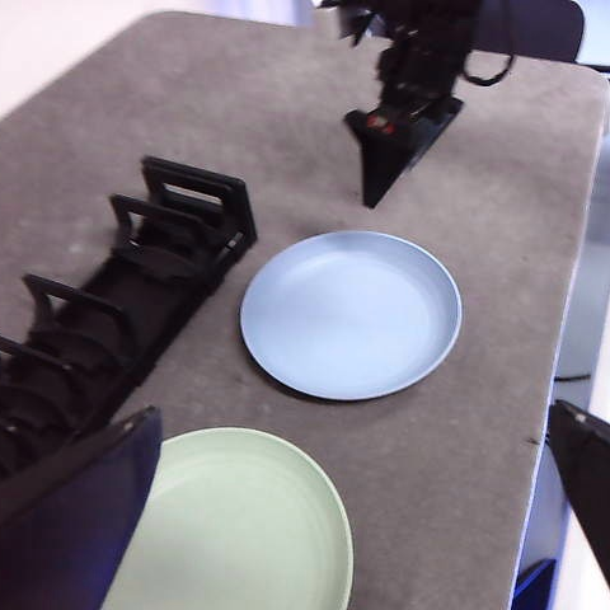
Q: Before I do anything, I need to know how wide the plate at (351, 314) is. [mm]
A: roughly 202 mm
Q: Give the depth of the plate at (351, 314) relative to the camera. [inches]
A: roughly 21.6 in
